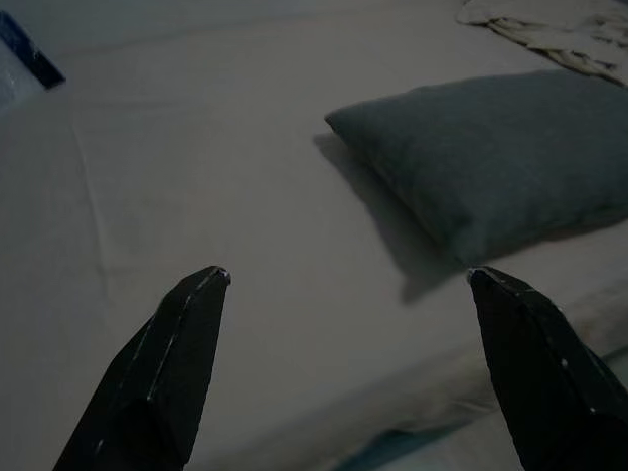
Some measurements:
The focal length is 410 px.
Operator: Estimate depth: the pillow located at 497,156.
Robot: Roughly 380 mm from the viewpoint.
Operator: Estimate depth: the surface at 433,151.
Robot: Roughly 402 mm from the viewpoint.
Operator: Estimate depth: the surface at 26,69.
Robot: Roughly 750 mm from the viewpoint.
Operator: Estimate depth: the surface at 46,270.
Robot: Roughly 470 mm from the viewpoint.
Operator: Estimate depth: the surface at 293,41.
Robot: Roughly 857 mm from the viewpoint.
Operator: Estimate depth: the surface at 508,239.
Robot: Roughly 355 mm from the viewpoint.
